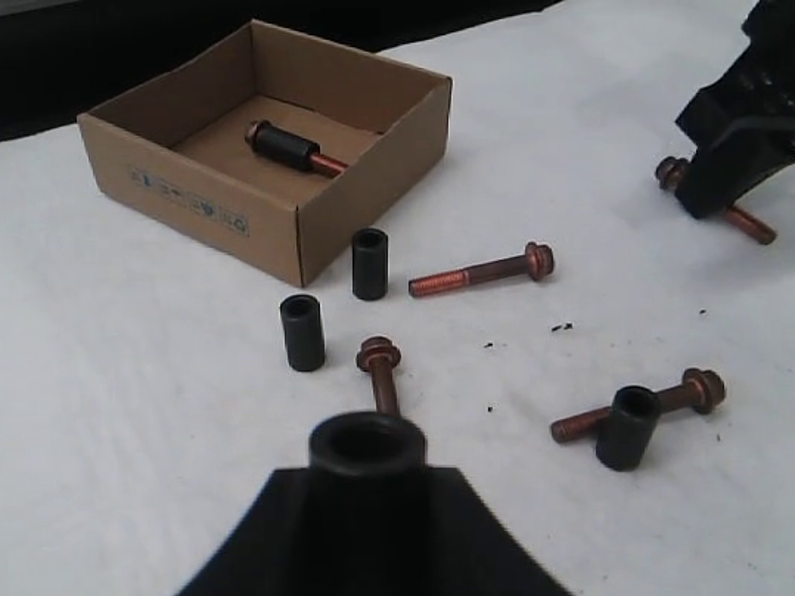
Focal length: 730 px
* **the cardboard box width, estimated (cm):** 17.3
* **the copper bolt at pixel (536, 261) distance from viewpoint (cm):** 36.3
